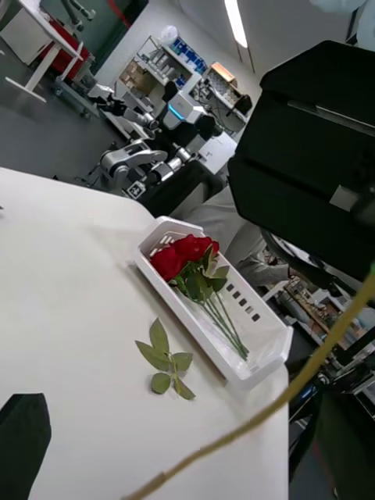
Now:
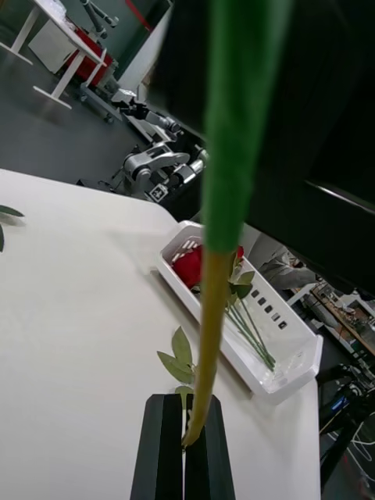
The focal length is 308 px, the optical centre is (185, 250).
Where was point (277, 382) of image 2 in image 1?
[250, 369]
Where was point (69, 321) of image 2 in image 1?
[50, 311]
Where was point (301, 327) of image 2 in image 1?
[273, 319]
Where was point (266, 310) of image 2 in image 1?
[240, 303]
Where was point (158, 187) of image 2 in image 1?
[135, 184]
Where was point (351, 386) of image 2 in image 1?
[320, 375]
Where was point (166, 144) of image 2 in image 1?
[143, 141]
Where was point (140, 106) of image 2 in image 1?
[117, 102]
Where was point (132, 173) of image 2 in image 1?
[109, 169]
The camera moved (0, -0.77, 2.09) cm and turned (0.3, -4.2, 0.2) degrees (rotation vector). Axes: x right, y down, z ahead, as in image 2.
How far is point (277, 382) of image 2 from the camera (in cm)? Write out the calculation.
Match in image 1: (250, 369)
Lens distortion: small
Corrected for the turn = (250, 369) rotated by (-0.3, 4.2, -0.2) degrees = (275, 373)
Parallax in y = 373 - 382 = -9 px, too small to triangulate
Depth ≈ 55.8 cm
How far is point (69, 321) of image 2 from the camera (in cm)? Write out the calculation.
Match in image 1: (50, 311)
Lens distortion: small
Corrected for the turn = (50, 311) rotated by (-0.3, 4.2, -0.2) degrees = (76, 311)
Parallax in y = 311 - 321 = -10 px
Pixels from centre = 311 - 250 = 61 px
Depth = (focal length · move down - pixels from centre · move ahead) / parallax = (308 · (-0.77) - 61 · 2.09) / (-10) = (-237.16 - 127.49) / (-10) = -364.65 / (-10) = 36.5 cm
